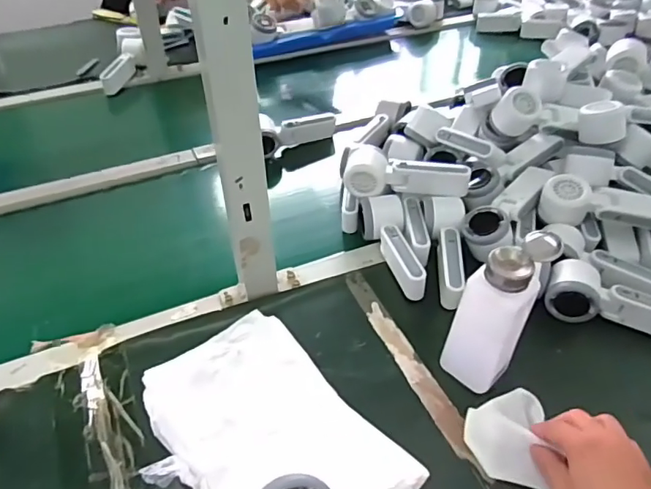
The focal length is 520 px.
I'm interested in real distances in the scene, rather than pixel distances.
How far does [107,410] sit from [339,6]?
89.3cm

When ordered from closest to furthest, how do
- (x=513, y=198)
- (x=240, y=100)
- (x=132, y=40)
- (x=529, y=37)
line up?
(x=240, y=100)
(x=513, y=198)
(x=132, y=40)
(x=529, y=37)

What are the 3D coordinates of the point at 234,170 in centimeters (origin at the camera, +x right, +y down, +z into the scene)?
(-8.9, -7.1, 50.5)

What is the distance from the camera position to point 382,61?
4.325 feet

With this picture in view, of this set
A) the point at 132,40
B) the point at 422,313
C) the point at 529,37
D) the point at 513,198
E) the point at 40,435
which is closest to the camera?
the point at 40,435

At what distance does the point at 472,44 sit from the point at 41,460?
1.28 metres

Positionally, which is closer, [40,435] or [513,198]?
[40,435]

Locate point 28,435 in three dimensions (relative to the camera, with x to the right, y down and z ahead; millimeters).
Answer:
(-300, 194, 526)

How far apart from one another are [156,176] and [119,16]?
72.9 cm

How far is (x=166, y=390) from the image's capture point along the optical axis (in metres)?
0.48

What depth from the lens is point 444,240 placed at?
655 mm

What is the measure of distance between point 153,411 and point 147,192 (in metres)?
0.47

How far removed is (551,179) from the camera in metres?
0.67

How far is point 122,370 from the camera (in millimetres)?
553

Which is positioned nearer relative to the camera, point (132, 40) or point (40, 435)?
point (40, 435)

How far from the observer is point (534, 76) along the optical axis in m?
0.78

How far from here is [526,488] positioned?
46.8 centimetres

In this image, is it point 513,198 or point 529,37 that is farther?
point 529,37

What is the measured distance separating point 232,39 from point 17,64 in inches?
43.65

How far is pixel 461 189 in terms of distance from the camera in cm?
70.6

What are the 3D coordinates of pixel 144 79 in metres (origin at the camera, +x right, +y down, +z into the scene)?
(-0.383, -0.349, 1.100)

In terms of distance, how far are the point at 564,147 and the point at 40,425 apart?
0.75 meters

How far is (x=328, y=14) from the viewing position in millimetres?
1079
